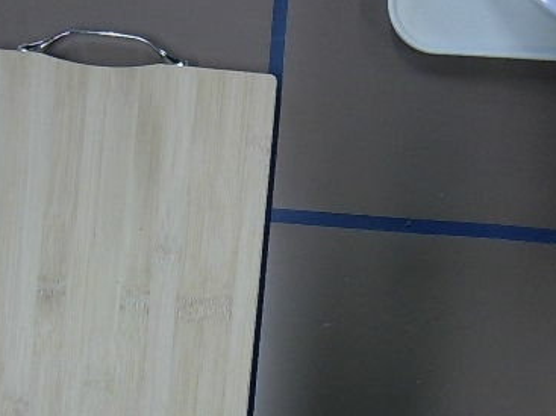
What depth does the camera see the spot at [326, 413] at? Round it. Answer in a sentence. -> The camera is separated from the spot at [326, 413] by 19 in.
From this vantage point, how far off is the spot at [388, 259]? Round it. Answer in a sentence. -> The range from the camera to the spot at [388, 259] is 19 in.
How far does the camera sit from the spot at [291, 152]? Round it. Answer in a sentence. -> The image puts the spot at [291, 152] at a depth of 19 in.
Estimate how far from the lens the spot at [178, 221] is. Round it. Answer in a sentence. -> Looking through the camera, the spot at [178, 221] is about 19 in away.
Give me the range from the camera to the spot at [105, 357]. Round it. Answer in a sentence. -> The distance from the camera to the spot at [105, 357] is 19 in.
